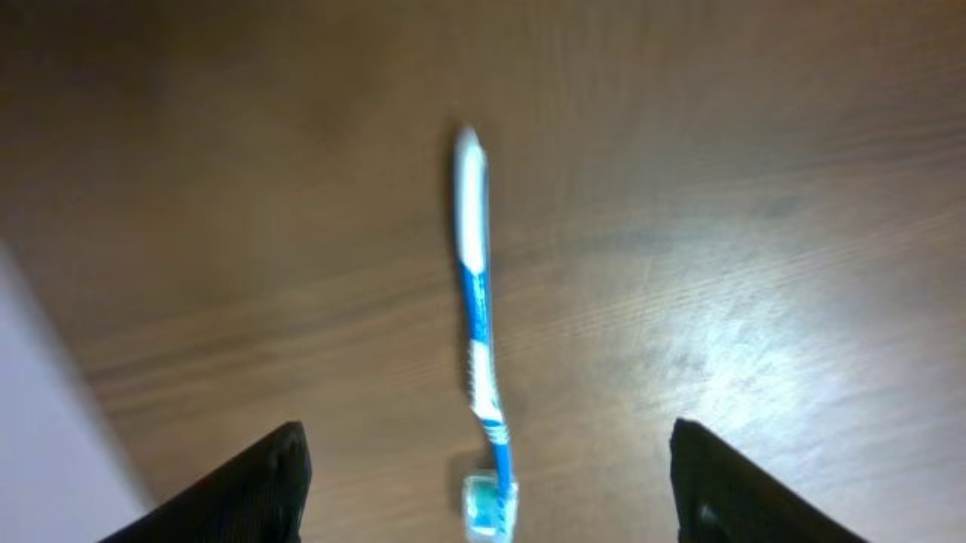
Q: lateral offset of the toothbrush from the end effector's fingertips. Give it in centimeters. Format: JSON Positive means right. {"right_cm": 0.5}
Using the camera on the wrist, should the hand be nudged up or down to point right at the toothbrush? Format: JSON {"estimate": "down"}
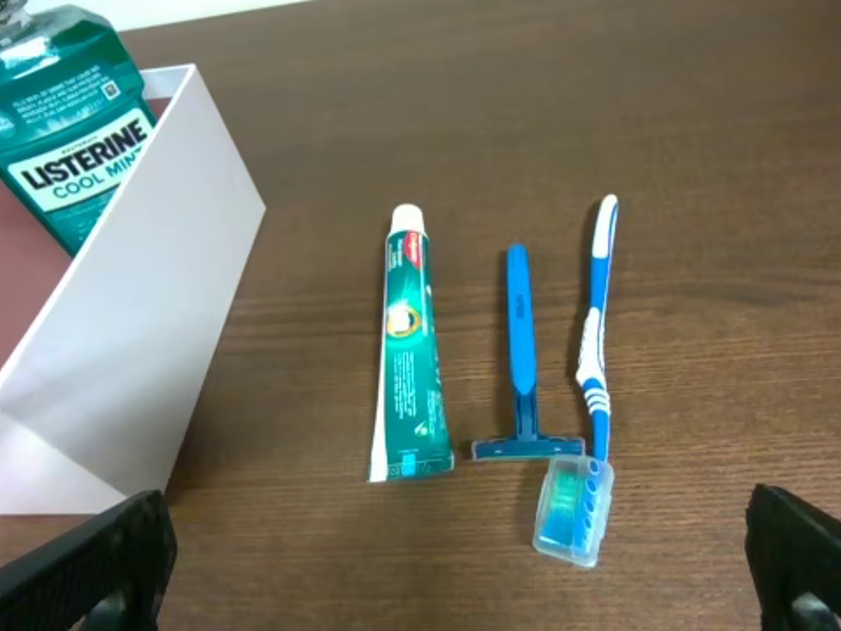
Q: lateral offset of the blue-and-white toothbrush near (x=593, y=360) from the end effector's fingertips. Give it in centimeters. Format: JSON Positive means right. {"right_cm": 6.1}
